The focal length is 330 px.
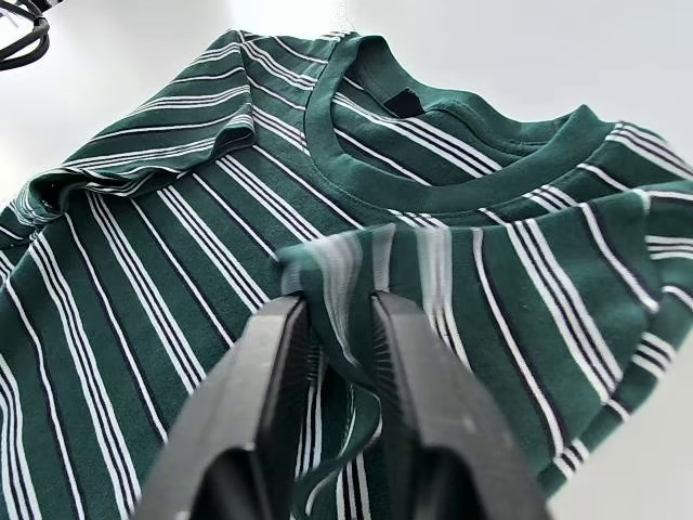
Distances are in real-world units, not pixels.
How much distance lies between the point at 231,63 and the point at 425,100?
0.460ft

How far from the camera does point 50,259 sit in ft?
0.589

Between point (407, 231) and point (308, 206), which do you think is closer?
point (407, 231)

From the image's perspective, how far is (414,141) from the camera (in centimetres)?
16.1

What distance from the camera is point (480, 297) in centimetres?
10.6

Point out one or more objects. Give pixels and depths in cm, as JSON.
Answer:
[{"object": "collar", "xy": [433, 184], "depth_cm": 14.9}]

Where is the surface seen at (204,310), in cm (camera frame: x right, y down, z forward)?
(-6.4, 1.4, 14.9)

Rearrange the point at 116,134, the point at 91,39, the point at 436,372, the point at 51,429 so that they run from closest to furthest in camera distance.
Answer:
1. the point at 436,372
2. the point at 51,429
3. the point at 116,134
4. the point at 91,39

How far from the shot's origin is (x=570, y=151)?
0.127m

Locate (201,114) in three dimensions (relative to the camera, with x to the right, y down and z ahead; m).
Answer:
(-0.091, -0.105, 0.210)

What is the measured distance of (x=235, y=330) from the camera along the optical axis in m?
0.140

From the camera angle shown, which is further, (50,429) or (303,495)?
(50,429)

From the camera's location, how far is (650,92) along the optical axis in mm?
155

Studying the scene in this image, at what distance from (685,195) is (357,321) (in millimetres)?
111

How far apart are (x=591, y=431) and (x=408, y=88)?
178 mm

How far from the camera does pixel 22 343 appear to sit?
160 millimetres

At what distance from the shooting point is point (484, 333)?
0.333 feet

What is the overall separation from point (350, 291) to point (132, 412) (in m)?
0.105
